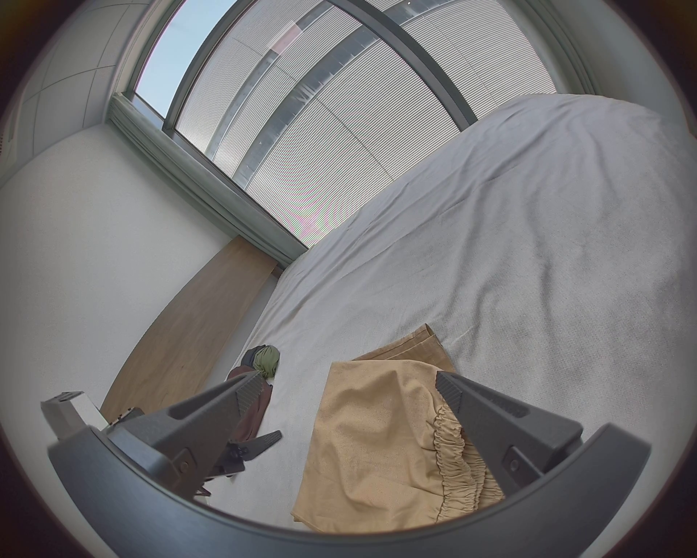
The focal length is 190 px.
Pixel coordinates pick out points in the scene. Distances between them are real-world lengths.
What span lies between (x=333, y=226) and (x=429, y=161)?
0.780 m

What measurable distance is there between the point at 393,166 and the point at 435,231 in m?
0.887

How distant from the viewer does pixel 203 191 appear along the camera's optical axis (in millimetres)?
1077

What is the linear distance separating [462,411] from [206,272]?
4.479 feet

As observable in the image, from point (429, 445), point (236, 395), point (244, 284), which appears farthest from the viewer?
point (244, 284)

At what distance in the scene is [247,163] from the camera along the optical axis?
1.115m

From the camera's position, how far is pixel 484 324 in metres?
0.192

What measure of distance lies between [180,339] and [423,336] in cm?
112.0

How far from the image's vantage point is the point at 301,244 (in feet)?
4.621

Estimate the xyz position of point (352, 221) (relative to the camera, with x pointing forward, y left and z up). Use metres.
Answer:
(0.990, -0.024, 0.310)

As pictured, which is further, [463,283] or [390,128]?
[390,128]

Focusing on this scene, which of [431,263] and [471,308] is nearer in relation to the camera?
[471,308]

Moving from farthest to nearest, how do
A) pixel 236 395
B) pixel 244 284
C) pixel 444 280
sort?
pixel 244 284 → pixel 444 280 → pixel 236 395

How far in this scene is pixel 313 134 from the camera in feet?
3.188

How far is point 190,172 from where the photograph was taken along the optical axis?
0.974 metres

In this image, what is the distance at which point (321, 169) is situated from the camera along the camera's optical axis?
43.43 inches

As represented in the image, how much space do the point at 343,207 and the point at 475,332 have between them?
47.37 inches

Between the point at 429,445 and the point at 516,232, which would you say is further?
the point at 516,232

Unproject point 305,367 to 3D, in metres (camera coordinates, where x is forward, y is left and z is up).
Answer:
(0.417, 0.101, -0.210)

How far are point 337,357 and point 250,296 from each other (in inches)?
40.80

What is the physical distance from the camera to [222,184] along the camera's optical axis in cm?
108.3

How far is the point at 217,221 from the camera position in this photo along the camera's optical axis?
1.246 metres

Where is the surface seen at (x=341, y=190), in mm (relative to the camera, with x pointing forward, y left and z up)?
(1176, 45, 581)
